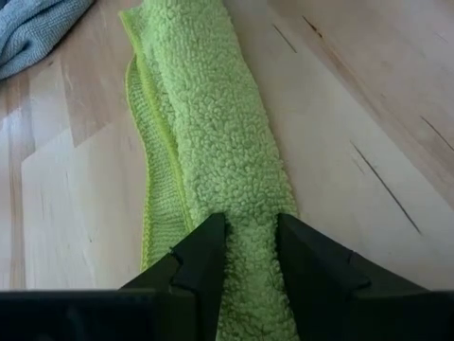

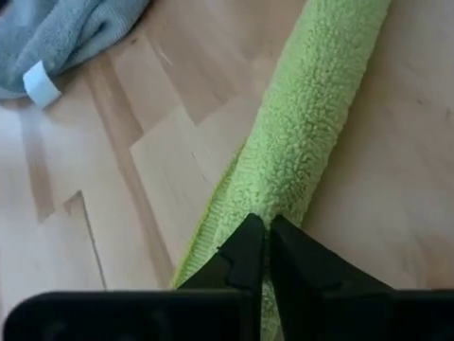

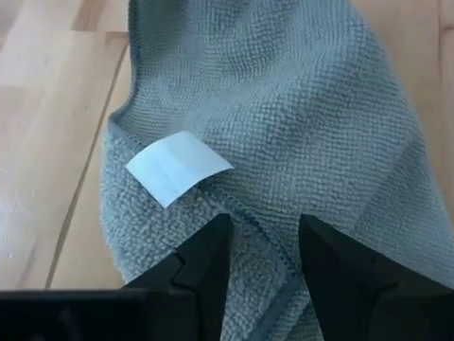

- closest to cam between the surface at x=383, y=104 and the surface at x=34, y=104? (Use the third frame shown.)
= surface at x=383, y=104
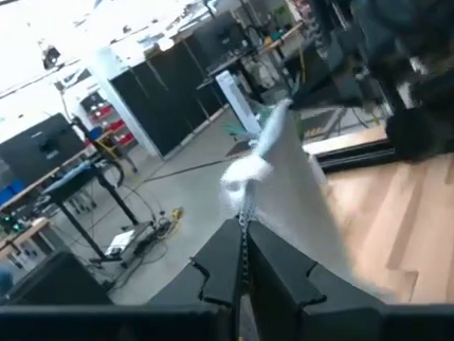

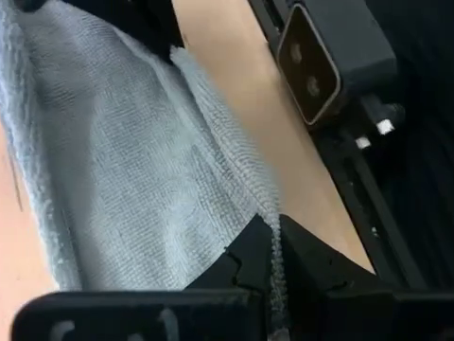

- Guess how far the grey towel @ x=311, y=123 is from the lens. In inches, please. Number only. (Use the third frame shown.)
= 4.8
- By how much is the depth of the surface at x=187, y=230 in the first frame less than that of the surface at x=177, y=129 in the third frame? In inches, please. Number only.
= 1.3
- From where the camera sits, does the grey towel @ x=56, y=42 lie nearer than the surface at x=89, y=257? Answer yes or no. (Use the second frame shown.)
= no
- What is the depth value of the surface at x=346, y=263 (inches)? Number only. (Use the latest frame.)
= 2.7
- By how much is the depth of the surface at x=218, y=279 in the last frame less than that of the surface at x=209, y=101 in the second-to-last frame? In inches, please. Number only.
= 226.7
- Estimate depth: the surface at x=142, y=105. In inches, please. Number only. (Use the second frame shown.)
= 7.6
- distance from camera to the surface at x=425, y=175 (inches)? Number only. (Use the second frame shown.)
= 4.4
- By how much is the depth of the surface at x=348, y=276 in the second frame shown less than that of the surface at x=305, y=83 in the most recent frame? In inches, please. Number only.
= 3.0
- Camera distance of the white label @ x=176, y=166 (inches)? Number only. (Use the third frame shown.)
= 4.6
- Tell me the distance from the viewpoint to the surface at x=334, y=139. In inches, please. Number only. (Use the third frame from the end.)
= 4.8
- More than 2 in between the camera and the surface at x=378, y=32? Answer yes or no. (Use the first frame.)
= yes
